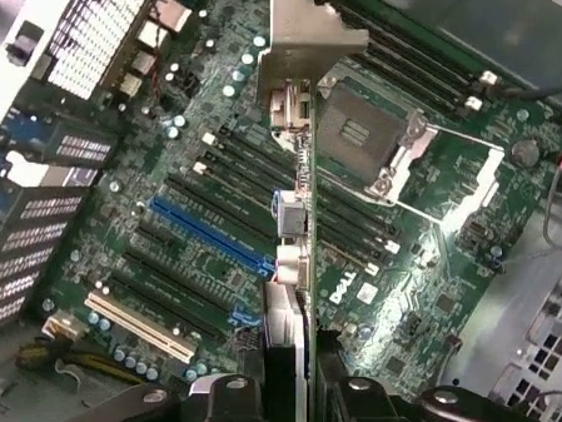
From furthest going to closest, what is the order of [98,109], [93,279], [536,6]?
1. [93,279]
2. [98,109]
3. [536,6]

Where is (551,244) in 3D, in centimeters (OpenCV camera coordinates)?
(18.7, 2.3, 34.7)

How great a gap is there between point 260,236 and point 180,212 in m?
0.06

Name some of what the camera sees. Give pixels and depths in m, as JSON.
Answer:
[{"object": "motherboard", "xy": [212, 183], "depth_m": 0.352}, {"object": "processor socket", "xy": [368, 133], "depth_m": 0.355}, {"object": "graphics card", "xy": [291, 217], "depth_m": 0.148}]

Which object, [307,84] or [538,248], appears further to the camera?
[538,248]

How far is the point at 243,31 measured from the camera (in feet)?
1.14

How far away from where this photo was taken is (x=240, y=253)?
1.140 feet

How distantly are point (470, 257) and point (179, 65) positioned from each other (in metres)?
0.25

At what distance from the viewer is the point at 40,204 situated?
0.899 ft

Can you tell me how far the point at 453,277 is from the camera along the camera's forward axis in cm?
36.3

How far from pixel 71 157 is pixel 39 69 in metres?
0.08

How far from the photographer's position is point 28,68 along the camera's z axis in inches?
7.90

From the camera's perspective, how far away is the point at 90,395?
312 millimetres

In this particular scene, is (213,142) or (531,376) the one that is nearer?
(213,142)

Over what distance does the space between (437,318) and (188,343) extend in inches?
7.14

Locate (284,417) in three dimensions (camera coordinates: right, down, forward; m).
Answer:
(0.001, 0.055, 0.132)

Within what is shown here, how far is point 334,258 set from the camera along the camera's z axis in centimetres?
35.8

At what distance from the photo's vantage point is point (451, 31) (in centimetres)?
34.4
